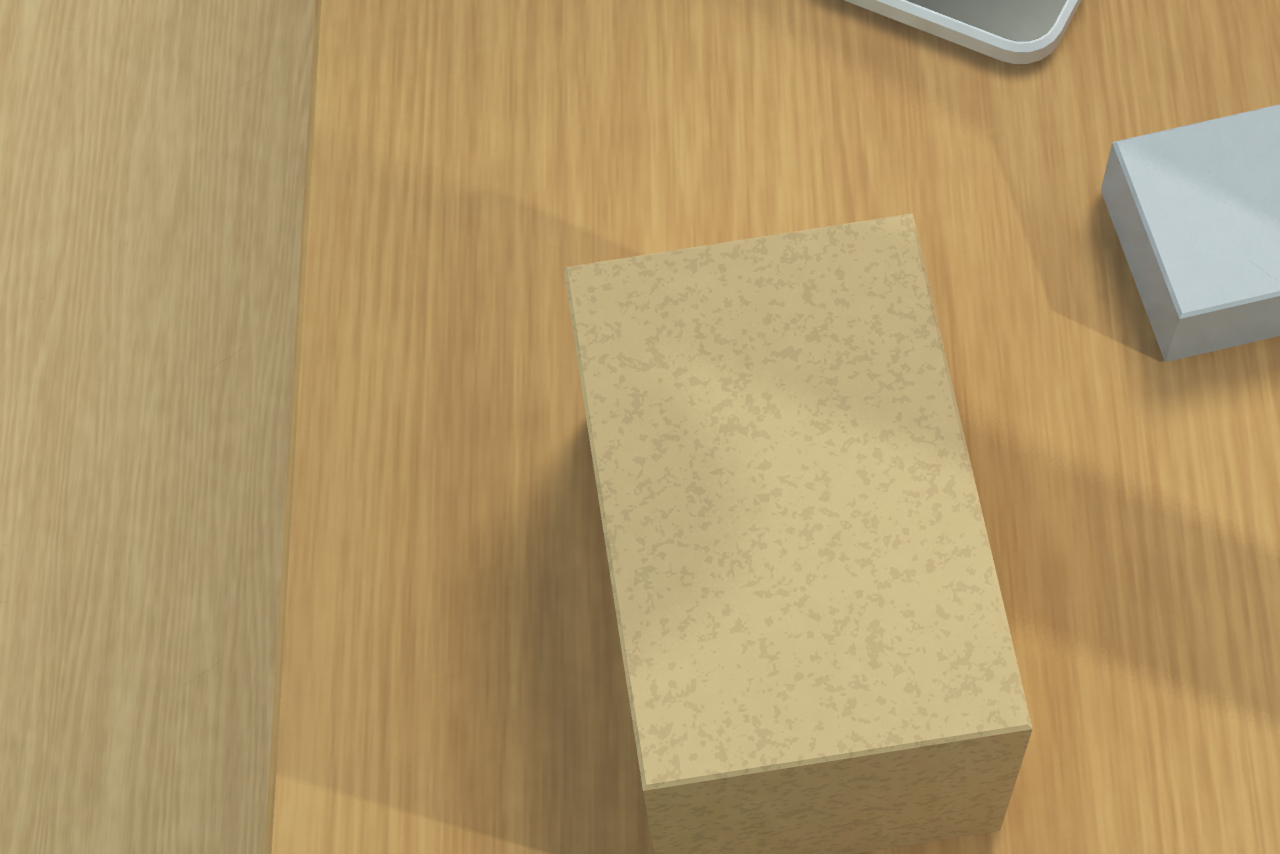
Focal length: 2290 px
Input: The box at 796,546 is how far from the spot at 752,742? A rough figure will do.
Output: approximately 0.04 m
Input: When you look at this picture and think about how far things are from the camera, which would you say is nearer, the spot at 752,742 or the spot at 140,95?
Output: the spot at 752,742
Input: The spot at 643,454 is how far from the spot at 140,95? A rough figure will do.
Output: approximately 0.95 m
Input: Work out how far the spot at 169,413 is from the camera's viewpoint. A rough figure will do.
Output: approximately 1.24 m
